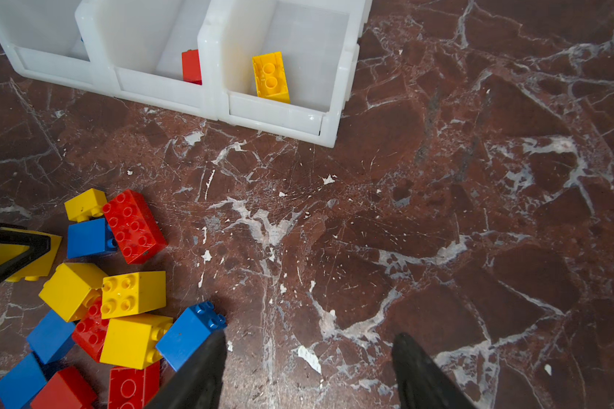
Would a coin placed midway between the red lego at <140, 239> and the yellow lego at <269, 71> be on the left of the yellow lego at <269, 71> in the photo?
yes
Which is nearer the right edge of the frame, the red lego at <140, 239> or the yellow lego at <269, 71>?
the yellow lego
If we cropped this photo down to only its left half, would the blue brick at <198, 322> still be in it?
yes
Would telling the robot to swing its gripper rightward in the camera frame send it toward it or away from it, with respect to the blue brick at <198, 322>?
away from it
